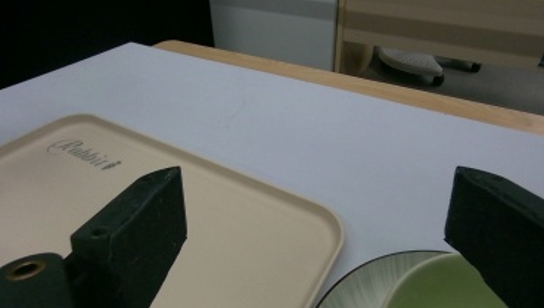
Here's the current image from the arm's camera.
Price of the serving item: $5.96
<question>Find out if the point located at x=447, y=301 is farther than 330 mm from the camera</question>
<answer>no</answer>
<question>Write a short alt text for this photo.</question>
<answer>Robot gripper over a white table</answer>
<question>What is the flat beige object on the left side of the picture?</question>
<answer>A tray</answer>
<question>What distance separates the point at x=254, y=131 from the camera? In mm, please. Leave out the unit.</question>
<answer>382</answer>
<question>Tell me the distance from the viewpoint to the point at x=151, y=100. In mm, please. Leave out the unit.</question>
<answer>459</answer>
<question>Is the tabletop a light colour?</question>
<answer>Yes, it is</answer>
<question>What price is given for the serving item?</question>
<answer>$5.96</answer>
<question>Tell me the distance from the viewpoint to the point at x=208, y=158. In mm, please. Leave out the unit.</question>
<answer>345</answer>
